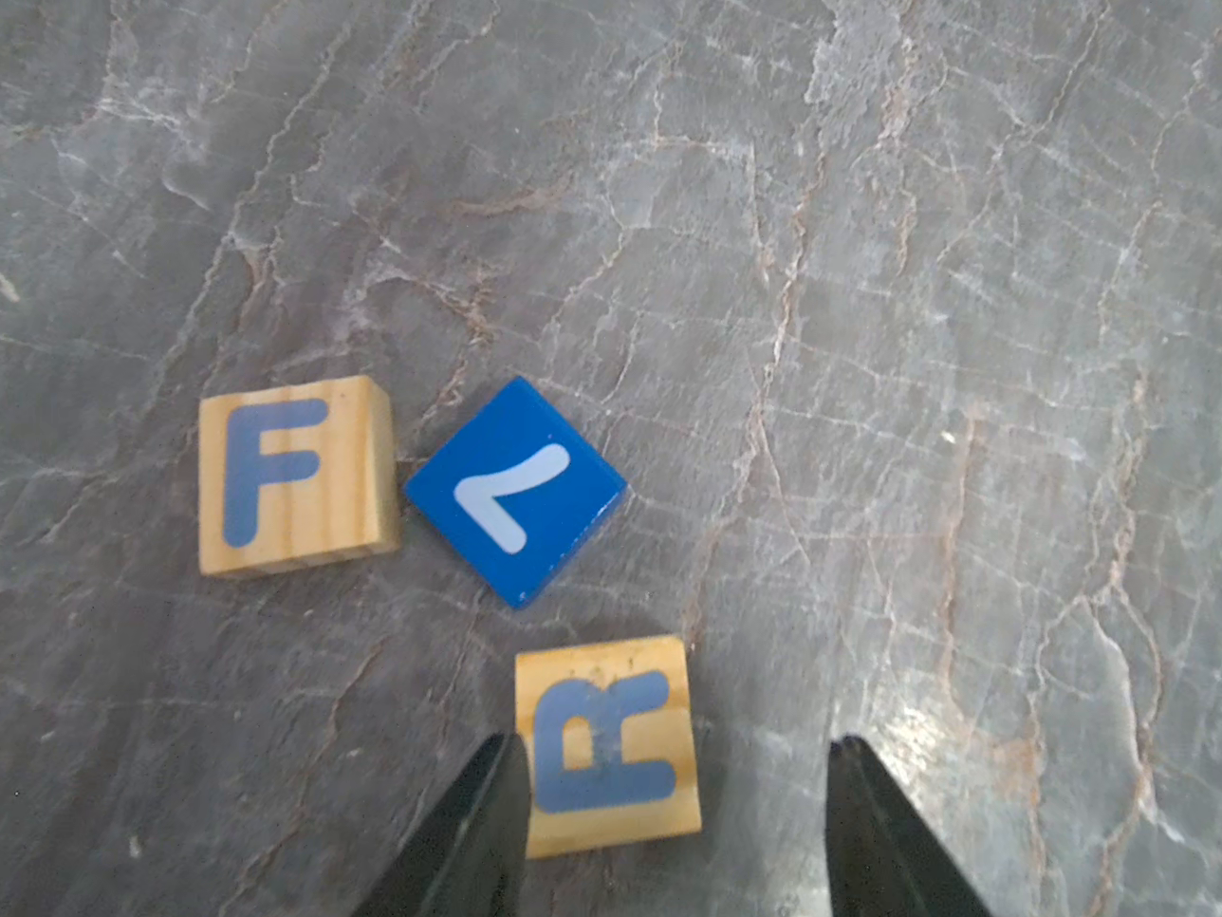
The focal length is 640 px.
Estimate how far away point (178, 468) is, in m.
0.13
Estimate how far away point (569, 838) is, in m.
0.10
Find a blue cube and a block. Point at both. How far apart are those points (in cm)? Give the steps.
Blue cube: at (515, 488), depth ≈ 11.7 cm
Block: at (603, 698), depth ≈ 10.9 cm
Gap across the image ≈ 3.7 cm
Depth gap = 11.7 - 10.9 = 0.8 cm
Straight-line distance = √(gap across the image² + depth gap²) = √(3.7² + 0.8²) = 3.8 cm
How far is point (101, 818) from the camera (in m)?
0.11
